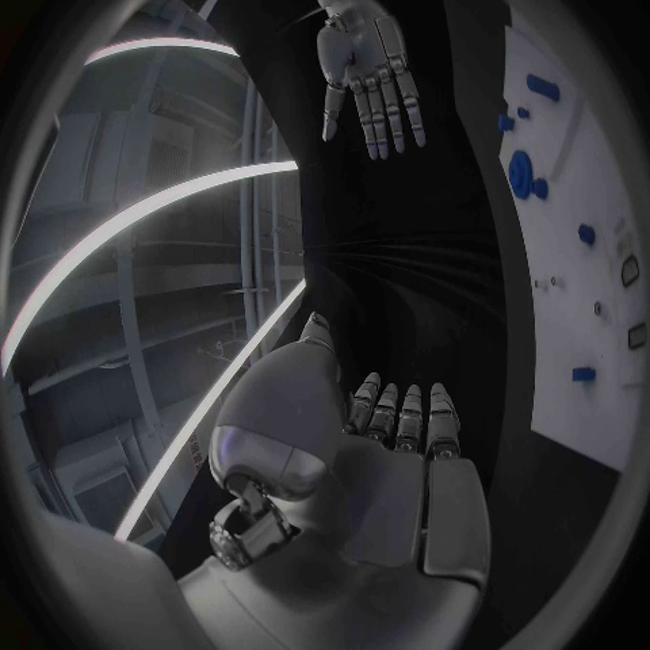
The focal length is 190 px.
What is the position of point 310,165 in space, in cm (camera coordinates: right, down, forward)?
(-12.8, -98.9, 118.9)

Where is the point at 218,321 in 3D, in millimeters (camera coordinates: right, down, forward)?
(-1231, -65, 1873)

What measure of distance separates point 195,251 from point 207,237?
183 millimetres

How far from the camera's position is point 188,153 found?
1433 mm

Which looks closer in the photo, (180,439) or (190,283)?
(180,439)

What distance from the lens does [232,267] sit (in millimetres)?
1936

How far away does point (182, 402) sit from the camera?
5.732 feet

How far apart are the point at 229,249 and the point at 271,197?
71.8 cm

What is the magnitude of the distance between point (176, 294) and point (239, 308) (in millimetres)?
752

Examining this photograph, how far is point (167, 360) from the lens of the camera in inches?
60.01

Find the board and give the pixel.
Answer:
(574,271)

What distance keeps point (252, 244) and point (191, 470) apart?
2.27 meters

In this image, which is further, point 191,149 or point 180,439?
point 191,149

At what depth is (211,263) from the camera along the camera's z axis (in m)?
1.76

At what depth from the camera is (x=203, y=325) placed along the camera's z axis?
5.744 ft

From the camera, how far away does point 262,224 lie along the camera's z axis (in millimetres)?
1985

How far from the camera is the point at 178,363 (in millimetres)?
1625
